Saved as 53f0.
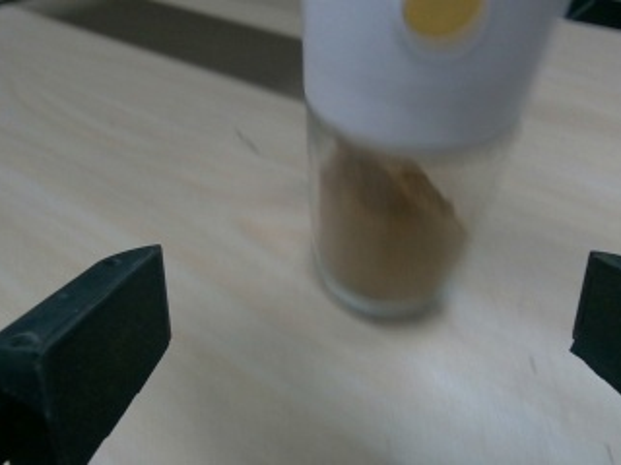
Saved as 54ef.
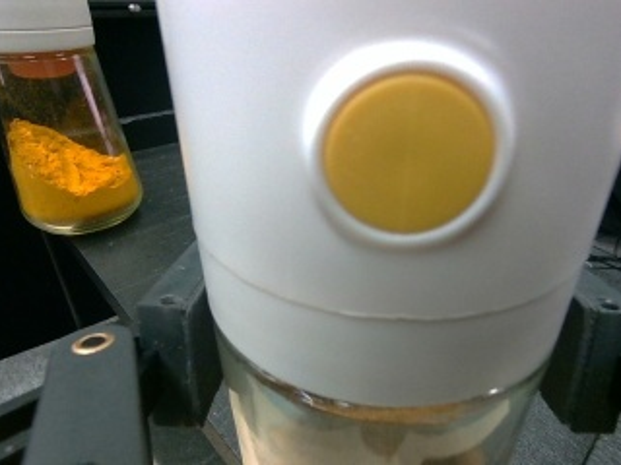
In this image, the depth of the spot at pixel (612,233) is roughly 191.6 centimetres.
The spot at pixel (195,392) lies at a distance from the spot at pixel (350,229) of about 4.6 centimetres.
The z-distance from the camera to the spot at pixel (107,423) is 5.2 centimetres.
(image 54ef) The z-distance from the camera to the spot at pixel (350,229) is 4.6 centimetres.
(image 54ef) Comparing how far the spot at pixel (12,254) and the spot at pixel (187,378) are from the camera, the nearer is the spot at pixel (187,378).
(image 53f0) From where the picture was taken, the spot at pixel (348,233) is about 14.6 centimetres away.
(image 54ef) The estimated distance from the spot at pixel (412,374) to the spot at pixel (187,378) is 3.8 centimetres.
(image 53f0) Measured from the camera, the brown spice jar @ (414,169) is 12.3 centimetres away.
